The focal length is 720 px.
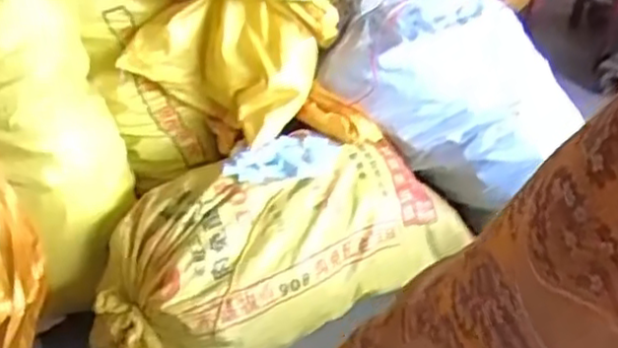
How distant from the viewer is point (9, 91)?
119.7cm

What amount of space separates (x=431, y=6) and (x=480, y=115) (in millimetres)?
280

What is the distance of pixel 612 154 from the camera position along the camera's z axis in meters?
0.241

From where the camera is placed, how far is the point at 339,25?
1644 millimetres

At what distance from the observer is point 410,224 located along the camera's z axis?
5.076 feet

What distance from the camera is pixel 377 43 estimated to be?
161.4 centimetres

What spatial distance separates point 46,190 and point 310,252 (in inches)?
19.98

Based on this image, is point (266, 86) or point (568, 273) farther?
point (266, 86)

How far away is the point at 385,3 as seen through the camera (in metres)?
1.644

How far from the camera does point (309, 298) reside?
52.58 inches

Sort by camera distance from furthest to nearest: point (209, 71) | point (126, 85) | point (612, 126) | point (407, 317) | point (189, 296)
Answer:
1. point (209, 71)
2. point (126, 85)
3. point (189, 296)
4. point (407, 317)
5. point (612, 126)

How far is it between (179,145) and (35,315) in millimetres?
549

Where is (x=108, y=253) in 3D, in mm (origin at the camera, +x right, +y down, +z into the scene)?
(-379, 151, 1348)

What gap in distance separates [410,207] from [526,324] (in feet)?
4.150

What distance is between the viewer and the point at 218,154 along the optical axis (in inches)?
66.87

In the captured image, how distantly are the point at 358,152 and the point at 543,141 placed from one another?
0.494 metres

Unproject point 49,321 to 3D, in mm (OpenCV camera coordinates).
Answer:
(-514, 293, 1400)

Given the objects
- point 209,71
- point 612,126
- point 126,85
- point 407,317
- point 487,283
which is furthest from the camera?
point 209,71

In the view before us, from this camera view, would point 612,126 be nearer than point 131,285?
Yes

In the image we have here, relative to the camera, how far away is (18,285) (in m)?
1.154

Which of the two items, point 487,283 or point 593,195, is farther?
point 487,283

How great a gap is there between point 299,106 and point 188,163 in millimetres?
306

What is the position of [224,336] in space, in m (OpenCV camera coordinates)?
(-0.145, 0.279, 1.214)
